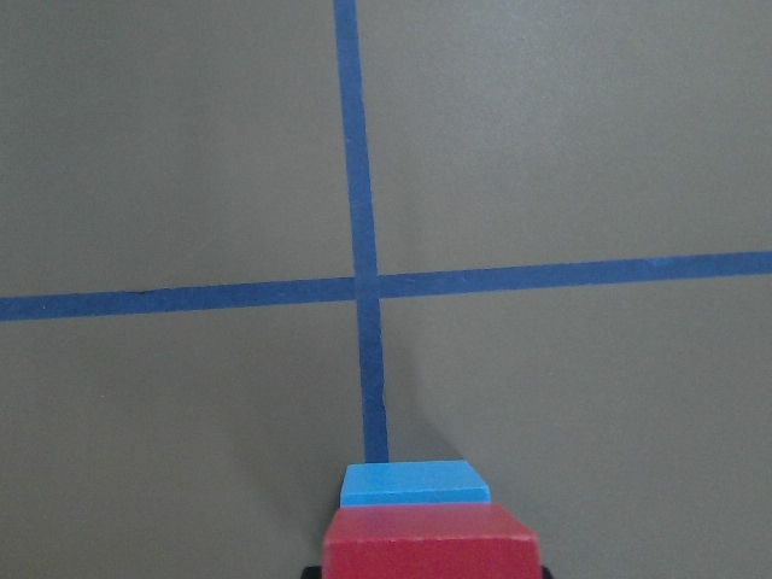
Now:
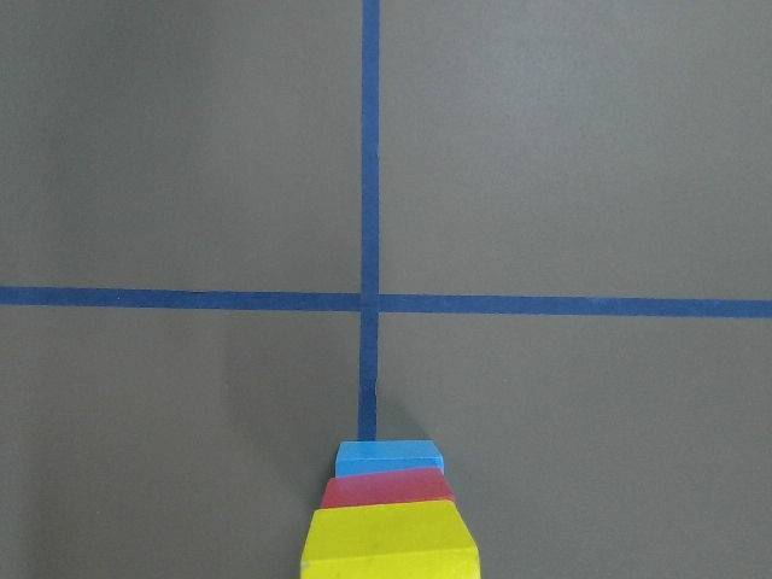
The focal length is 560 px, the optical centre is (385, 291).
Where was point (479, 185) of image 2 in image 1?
[498, 104]
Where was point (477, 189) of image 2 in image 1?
[495, 110]
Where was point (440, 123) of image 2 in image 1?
[441, 26]
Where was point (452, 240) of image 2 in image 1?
[468, 180]
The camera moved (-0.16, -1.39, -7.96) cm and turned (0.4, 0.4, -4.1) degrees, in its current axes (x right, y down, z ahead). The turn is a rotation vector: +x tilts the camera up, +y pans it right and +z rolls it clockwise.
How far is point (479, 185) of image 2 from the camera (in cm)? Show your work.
Same point in image 1: (498, 104)
Lens distortion: small
With the camera's turn undone = (498, 104) rotated by (-0.4, -0.4, 4.1) degrees = (507, 117)
Shift in y = 117 - 185 = -68 px
Pixels from centre = 117 - 291 = -174 px
Depth = (focal length · move down - pixels from centre · move ahead) / shift = (560 · (-1.39) - (-174) · (-7.96)) / (-68) = (-778.4 - 1385.04) / (-68) = -2163.44 / (-68) = 31.8 cm
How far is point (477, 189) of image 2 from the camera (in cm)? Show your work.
Same point in image 1: (495, 110)
Lens distortion: small
With the camera's turn undone = (495, 110) rotated by (-0.4, -0.4, 4.1) degrees = (503, 123)
Shift in y = 123 - 189 = -66 px
Pixels from centre = 123 - 291 = -168 px
Depth = (focal length · move down - pixels from centre · move ahead) / shift = (560 · (-1.39) - (-168) · (-7.96)) / (-66) = (-778.4 - 1337.28) / (-66) = -2115.68 / (-66) = 32.1 cm
